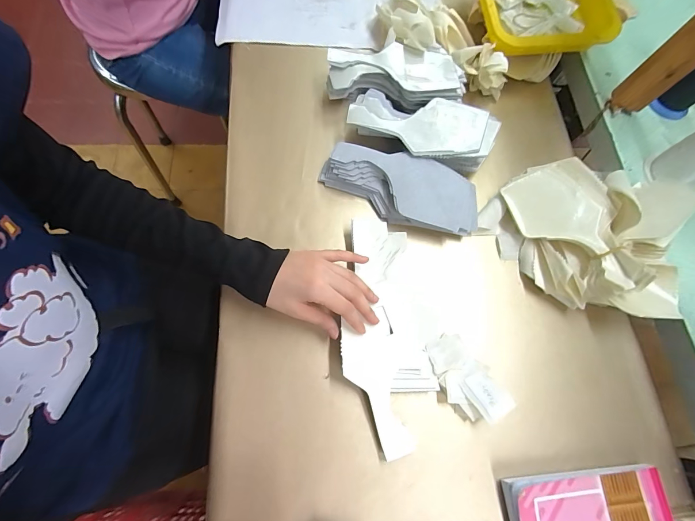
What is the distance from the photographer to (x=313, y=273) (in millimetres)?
340

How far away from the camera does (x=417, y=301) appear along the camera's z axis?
1.354ft

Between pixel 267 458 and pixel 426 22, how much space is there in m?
0.617

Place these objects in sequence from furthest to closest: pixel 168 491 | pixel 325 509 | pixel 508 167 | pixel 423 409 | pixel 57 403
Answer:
1. pixel 168 491
2. pixel 508 167
3. pixel 423 409
4. pixel 325 509
5. pixel 57 403

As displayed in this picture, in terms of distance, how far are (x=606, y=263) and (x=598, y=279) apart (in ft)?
0.068

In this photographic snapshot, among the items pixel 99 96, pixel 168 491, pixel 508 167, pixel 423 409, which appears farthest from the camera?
pixel 99 96

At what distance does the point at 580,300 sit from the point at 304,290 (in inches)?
13.38

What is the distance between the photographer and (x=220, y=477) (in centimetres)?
33.5

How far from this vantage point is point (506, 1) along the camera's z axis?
52.0 cm

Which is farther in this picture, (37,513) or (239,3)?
(239,3)

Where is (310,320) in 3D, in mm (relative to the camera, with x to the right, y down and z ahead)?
(-39, 65, 360)

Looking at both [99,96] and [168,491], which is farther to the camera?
[99,96]

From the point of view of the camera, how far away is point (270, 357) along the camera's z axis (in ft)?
1.249

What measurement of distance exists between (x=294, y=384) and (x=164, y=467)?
8.71 inches

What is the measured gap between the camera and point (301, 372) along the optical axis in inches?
14.96

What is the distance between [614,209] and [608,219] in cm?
1.8

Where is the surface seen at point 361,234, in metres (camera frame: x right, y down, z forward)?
(0.018, -0.033, 0.424)

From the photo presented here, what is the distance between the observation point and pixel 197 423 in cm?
47.1

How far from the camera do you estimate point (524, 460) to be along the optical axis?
1.212ft

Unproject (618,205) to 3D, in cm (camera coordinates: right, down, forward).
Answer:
(33.9, -6.9, 41.8)

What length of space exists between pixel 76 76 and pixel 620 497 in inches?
72.96

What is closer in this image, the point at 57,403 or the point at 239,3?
the point at 57,403

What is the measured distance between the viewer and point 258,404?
36.7 cm
